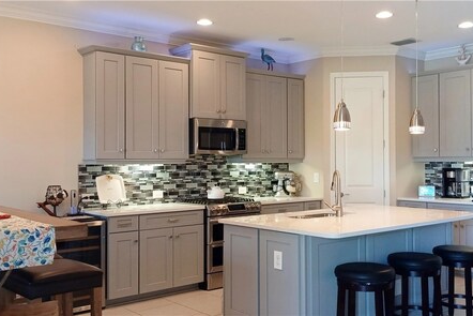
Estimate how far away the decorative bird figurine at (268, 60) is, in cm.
623.8
